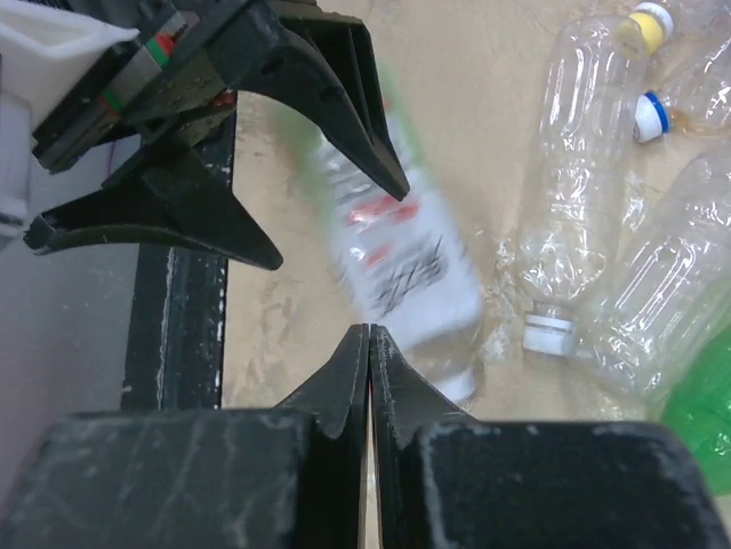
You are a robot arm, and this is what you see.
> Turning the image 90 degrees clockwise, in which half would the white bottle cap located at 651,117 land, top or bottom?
Bottom.
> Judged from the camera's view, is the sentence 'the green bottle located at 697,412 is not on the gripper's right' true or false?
False.
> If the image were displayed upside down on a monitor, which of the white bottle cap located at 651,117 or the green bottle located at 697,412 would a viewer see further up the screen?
The green bottle.
